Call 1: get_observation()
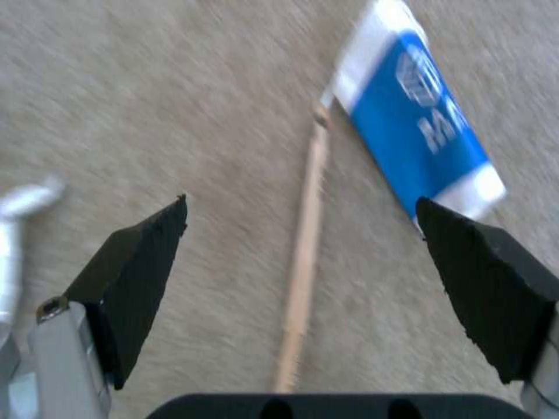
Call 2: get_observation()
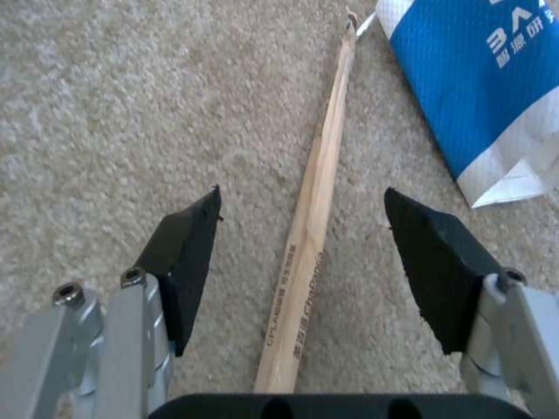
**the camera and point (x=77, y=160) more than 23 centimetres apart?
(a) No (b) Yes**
(a)

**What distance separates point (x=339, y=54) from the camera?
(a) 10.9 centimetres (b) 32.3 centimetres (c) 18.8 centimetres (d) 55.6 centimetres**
(c)

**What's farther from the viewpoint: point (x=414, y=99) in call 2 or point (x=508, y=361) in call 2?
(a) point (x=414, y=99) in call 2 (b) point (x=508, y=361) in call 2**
(a)

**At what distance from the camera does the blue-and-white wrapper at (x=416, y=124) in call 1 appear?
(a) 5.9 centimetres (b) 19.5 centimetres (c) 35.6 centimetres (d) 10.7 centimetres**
(b)

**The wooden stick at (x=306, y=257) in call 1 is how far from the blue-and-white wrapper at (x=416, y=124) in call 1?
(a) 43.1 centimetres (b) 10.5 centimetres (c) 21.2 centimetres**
(b)

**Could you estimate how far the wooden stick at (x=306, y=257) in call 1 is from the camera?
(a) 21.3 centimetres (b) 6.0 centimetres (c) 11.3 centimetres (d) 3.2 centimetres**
(a)

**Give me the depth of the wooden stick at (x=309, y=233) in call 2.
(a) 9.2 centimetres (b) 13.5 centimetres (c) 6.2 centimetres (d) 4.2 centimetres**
(b)

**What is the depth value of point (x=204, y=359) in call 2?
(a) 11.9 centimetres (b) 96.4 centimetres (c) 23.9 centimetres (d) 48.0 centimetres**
(a)

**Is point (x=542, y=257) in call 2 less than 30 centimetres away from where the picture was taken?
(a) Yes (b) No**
(a)

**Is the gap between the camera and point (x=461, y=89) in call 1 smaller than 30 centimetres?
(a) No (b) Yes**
(b)

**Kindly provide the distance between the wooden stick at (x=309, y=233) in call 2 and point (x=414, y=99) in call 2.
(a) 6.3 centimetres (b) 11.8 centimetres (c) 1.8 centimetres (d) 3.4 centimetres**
(b)

